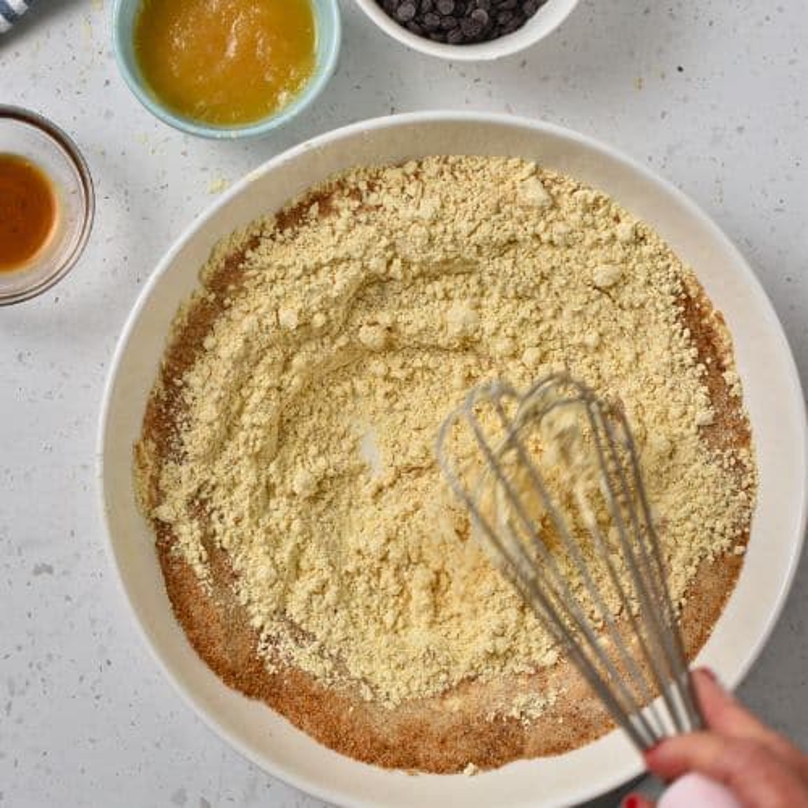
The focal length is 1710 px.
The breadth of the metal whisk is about 59 mm.
